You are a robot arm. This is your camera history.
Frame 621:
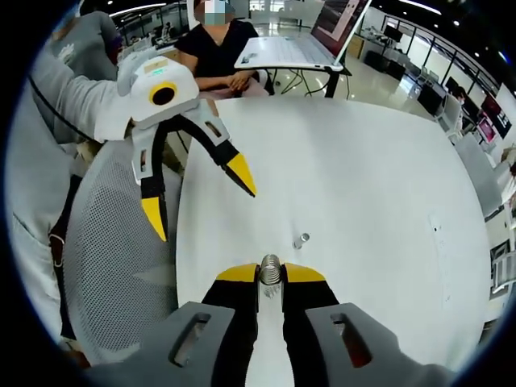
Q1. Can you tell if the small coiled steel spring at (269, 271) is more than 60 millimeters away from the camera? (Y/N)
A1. Y

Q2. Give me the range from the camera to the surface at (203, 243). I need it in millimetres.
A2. Looks like 261 millimeters.

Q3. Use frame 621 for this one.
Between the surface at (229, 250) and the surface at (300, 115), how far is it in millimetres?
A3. Roughly 379 millimeters.

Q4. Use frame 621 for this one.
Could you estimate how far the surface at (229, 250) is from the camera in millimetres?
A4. I'd say 257 millimeters.

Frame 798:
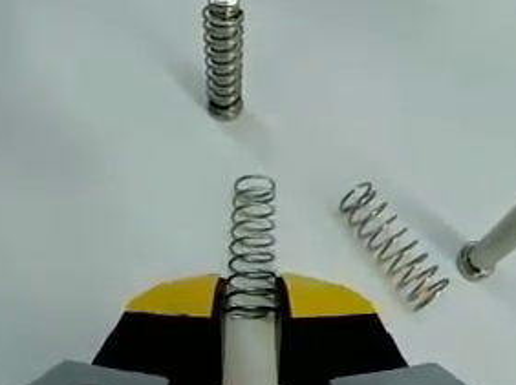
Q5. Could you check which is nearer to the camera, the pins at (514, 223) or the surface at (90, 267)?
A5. The nearer one is the pins at (514, 223).

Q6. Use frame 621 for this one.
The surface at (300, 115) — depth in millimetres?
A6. I'd say 427 millimeters.

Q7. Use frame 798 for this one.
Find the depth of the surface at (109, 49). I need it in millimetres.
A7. It's about 196 millimeters away.

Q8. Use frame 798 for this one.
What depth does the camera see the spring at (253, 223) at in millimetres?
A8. It's roughly 144 millimeters from the lens.

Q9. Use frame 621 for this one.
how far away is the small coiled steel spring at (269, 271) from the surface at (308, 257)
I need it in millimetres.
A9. About 167 millimeters, straight-line.

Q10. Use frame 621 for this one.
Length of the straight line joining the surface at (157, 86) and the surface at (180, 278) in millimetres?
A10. roughly 268 millimeters

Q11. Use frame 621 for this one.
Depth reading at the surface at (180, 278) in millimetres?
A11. The camera is 229 millimeters from the surface at (180, 278).

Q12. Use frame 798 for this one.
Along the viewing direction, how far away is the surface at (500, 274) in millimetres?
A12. Looks like 132 millimeters.

